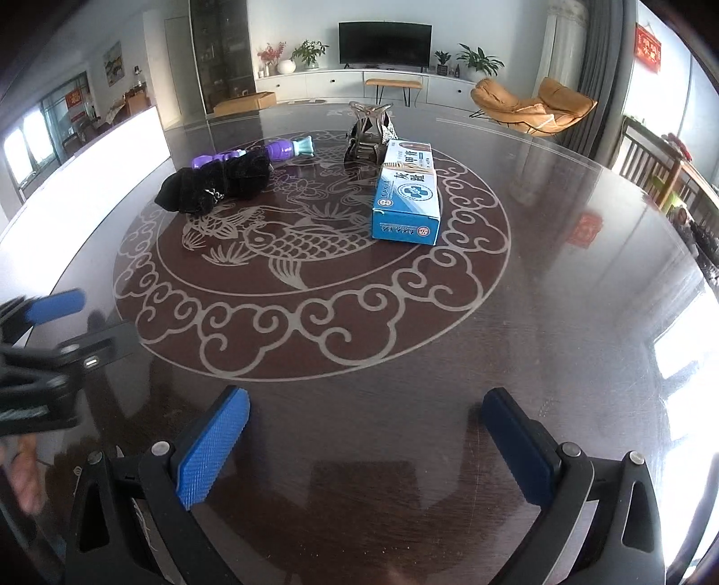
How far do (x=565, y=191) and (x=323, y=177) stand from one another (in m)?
0.287

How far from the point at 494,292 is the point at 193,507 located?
197 mm

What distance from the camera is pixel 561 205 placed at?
22.8 centimetres

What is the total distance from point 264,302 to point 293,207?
0.094 meters

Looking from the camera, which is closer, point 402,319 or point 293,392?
point 293,392

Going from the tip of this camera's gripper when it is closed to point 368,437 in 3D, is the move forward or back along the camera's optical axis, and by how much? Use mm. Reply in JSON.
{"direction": "back", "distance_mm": 21}

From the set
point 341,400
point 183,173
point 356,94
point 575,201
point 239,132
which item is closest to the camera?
point 341,400

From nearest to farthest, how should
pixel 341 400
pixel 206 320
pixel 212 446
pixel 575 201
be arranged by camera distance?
1. pixel 212 446
2. pixel 341 400
3. pixel 206 320
4. pixel 575 201

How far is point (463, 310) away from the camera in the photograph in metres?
0.146

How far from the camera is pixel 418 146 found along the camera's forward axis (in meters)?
0.230

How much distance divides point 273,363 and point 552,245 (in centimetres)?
22.1

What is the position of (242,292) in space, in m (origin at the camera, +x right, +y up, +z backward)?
(-0.072, 0.010, -0.153)

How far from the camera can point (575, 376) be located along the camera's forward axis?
0.393 feet

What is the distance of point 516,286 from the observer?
0.157m

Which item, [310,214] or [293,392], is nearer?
[293,392]

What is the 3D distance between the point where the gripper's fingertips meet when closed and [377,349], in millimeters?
18

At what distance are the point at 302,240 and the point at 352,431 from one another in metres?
0.125

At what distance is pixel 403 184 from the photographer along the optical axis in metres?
0.177

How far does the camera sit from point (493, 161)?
0.907ft

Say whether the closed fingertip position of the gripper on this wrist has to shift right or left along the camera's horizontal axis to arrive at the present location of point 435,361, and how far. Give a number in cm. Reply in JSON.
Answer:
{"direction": "right", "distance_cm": 3.3}

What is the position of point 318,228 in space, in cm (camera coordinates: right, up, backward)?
(-3.2, 5.6, -18.6)

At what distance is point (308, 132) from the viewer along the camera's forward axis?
0.321 meters

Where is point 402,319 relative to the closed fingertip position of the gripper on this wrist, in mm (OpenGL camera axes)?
(19, 31, -13)

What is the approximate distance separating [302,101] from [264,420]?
3155 millimetres

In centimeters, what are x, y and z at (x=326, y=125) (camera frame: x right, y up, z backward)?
(-5.5, 26.9, -34.0)

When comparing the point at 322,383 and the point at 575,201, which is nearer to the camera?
the point at 322,383

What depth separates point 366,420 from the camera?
4.40 inches
